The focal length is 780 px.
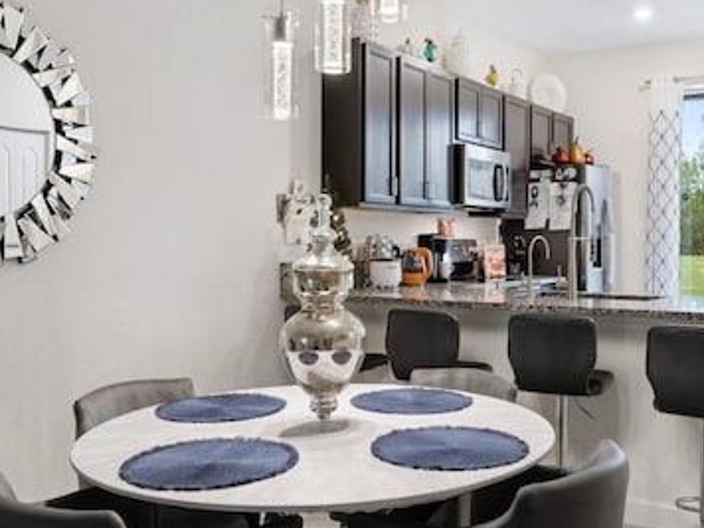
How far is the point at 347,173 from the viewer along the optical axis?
432 cm

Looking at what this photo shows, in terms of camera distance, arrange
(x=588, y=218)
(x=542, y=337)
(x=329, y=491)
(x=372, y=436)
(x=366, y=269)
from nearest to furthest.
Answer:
(x=329, y=491), (x=372, y=436), (x=542, y=337), (x=366, y=269), (x=588, y=218)

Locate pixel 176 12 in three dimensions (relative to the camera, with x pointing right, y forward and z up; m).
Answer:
(-0.79, 3.63, 1.15)

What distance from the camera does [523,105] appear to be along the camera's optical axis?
19.7 feet

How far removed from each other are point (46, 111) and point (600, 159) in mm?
4908

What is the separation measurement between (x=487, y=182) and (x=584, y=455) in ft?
8.05

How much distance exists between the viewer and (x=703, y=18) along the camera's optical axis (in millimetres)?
5630

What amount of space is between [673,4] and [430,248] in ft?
8.19

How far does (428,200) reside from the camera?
4.89 m

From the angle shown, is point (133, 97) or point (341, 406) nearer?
point (341, 406)

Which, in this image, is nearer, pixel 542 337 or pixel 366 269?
pixel 542 337

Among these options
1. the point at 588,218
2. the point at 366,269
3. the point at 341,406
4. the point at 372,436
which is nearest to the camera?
the point at 372,436

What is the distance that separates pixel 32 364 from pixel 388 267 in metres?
1.97

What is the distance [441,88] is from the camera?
500 centimetres

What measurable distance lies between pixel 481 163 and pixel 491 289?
1249 mm

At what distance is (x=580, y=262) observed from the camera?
5898 mm

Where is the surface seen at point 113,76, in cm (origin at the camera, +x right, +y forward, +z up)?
(-99, 340, 79)

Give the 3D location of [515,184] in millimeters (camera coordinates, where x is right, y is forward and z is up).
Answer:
(1269, 5897, 614)

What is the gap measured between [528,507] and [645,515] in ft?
7.16

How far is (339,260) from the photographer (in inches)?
81.0

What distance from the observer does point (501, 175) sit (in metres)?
5.62

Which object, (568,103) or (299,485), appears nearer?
(299,485)

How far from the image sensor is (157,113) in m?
3.58
